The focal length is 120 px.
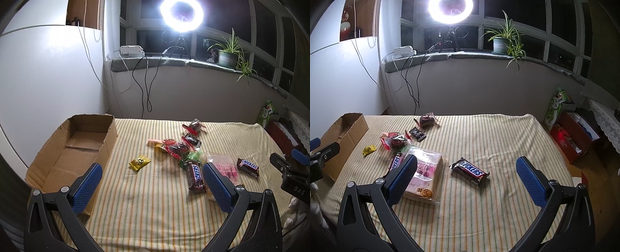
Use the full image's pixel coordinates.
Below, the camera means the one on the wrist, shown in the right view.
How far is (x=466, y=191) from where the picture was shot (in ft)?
0.635

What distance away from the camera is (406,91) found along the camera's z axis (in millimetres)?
670

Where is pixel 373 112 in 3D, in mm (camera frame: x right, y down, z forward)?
(-568, -60, 575)

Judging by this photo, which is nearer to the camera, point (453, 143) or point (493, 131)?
point (453, 143)

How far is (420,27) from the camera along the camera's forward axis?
3.125ft

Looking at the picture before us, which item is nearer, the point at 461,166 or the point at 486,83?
the point at 461,166

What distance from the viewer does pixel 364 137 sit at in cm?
29.6

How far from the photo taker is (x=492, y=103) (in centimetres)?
71.2

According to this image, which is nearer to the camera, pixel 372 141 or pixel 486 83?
pixel 372 141

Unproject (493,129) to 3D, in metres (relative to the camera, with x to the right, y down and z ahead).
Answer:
(0.081, 0.019, 0.344)

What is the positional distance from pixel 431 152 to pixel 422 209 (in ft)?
0.393

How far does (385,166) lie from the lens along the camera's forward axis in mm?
226

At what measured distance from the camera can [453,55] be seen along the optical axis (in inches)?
21.98

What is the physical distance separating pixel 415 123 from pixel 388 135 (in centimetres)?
10.2

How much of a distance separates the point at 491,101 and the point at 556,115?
472 millimetres

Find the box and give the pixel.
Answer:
(342, 139)

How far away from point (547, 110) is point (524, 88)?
28.8 centimetres

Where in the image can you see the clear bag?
(426, 178)

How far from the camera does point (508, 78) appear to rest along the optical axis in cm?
62.2
